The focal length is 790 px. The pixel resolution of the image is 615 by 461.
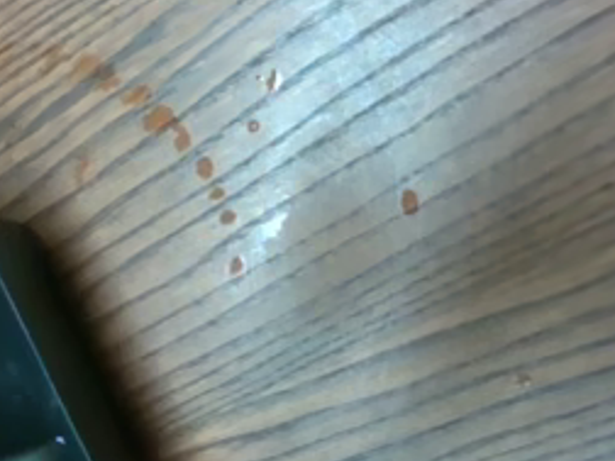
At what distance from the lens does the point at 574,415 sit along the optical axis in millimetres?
239

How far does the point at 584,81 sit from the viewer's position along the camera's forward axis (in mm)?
226

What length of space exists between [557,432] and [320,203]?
3.87 inches

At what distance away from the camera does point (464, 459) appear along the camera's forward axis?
24.6 cm

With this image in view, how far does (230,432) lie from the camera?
25.7 cm

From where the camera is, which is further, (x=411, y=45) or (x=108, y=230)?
(x=108, y=230)

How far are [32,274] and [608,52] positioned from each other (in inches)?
6.93

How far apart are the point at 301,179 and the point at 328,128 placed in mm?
17

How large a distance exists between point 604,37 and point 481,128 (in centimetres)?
3.8

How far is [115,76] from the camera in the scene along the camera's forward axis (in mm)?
246

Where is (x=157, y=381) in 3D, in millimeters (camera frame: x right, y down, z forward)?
(-51, 51, 259)

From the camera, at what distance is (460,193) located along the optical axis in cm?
23.5

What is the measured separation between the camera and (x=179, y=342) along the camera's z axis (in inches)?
10.05

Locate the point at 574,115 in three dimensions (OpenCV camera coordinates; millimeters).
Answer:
(72, -31, 227)

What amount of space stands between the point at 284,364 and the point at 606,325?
0.313 feet

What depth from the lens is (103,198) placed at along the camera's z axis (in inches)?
9.94

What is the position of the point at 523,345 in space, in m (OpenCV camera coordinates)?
(0.063, 0.034, 0.238)

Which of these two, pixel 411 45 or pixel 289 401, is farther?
pixel 289 401

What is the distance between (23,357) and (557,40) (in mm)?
194

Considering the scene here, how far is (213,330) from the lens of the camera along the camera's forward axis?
0.830 ft
